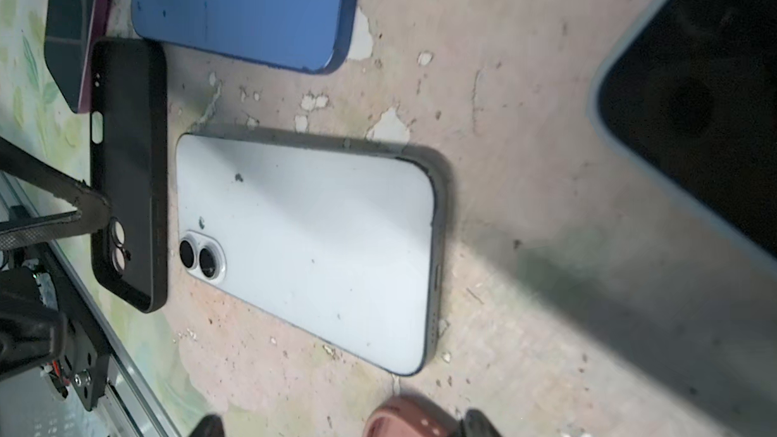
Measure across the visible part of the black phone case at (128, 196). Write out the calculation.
True size ≈ 15.1 cm
Opposite edges: (128, 302), (129, 39)
Size in the image = √((129 − 128)² + (302 − 39)²) = 263 px
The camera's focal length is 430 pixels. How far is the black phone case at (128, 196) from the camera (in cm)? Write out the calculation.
Distance = focal length × true size ÷ size in the image = 430 × 15.1 ÷ 263 = 24.7 cm
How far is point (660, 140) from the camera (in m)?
0.095
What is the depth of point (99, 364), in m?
0.320
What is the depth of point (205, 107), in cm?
21.3
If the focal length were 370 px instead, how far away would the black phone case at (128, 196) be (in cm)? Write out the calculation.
Distance = focal length × true size ÷ size in the image = 370 × 15.1 ÷ 263 = 21.2 cm
